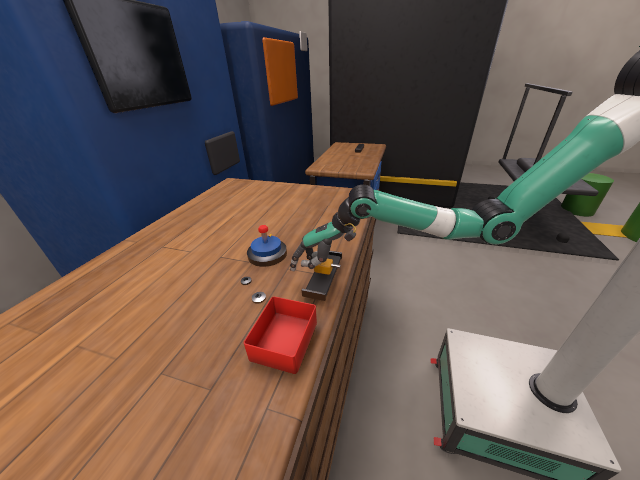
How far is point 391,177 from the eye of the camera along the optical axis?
3.10 meters

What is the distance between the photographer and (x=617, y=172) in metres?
3.94

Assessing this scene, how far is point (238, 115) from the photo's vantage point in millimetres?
2280

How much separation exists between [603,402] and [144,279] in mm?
2171

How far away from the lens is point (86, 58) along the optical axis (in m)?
1.14

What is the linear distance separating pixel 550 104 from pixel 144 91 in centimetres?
493.6

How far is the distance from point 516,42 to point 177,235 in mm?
4777

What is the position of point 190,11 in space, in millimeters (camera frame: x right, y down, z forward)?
(-780, -1376, 1608)

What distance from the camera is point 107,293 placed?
87.7cm

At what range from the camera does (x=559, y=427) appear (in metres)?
0.99

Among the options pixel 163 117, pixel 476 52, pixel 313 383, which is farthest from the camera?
pixel 476 52

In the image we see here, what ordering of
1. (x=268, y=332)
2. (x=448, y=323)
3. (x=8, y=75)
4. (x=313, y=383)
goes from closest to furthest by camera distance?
(x=313, y=383) < (x=268, y=332) < (x=8, y=75) < (x=448, y=323)

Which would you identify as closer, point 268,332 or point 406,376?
point 268,332

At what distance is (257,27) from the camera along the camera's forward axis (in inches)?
78.36

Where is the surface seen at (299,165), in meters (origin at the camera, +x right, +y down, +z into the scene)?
(-0.241, -0.876, 3.141)

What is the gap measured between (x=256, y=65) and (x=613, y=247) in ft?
11.32

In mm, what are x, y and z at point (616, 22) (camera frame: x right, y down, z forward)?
(3554, -2607, 3201)

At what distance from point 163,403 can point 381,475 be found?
1.03 meters

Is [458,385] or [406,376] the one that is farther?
[406,376]

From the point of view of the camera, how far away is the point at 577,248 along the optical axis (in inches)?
93.41

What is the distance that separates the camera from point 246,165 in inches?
99.10

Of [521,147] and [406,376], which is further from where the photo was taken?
[521,147]

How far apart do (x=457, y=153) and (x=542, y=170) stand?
2443 millimetres
